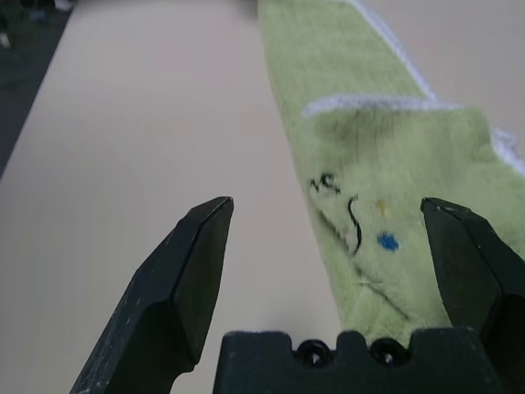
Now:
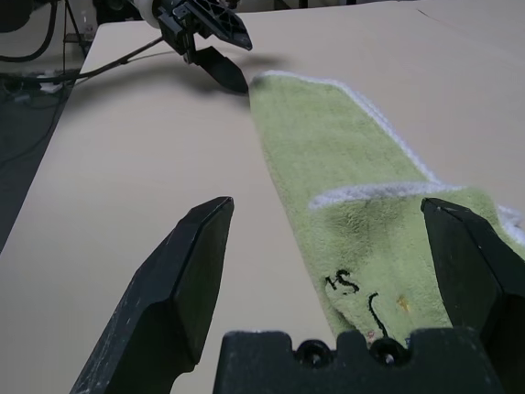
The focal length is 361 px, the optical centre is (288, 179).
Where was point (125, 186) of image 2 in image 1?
[128, 90]
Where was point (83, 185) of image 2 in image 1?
[89, 88]
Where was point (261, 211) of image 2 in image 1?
[258, 120]
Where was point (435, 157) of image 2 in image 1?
[441, 79]
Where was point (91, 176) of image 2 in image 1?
[96, 79]
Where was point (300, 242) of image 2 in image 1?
[292, 150]
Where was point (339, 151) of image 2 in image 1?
[342, 68]
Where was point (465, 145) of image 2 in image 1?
[475, 70]
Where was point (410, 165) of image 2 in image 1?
[413, 86]
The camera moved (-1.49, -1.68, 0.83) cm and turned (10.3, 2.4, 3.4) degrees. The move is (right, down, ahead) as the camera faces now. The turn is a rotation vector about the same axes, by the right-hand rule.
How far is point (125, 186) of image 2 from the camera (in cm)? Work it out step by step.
In image 1: (128, 90)
Lens distortion: small
Without the rotation = (128, 90) rotated by (-10.3, -2.4, -3.4) degrees = (111, 165)
Parallax in y = 165 - 186 = -21 px
Pixels from centre = 165 - 179 = -14 px
Depth = (focal length * move down - pixels from centre * move ahead) / parallax = (361 * (-1.68) - (-14) * 0.83) / (-21) = (-606.48 - (-11.62)) / (-21) = -594.86 / (-21) = 28.3 cm
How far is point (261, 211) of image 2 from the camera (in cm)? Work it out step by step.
In image 1: (258, 120)
Lens distortion: small
Without the rotation = (258, 120) rotated by (-10.3, -2.4, -3.4) degrees = (242, 188)
Parallax in y = 188 - 211 = -23 px
Pixels from centre = 188 - 179 = 9 px
Depth = (focal length * move down - pixels from centre * move ahead) / parallax = (361 * (-1.68) - 9 * 0.83) / (-23) = (-606.48 - 7.47) / (-23) = -613.95 / (-23) = 26.7 cm
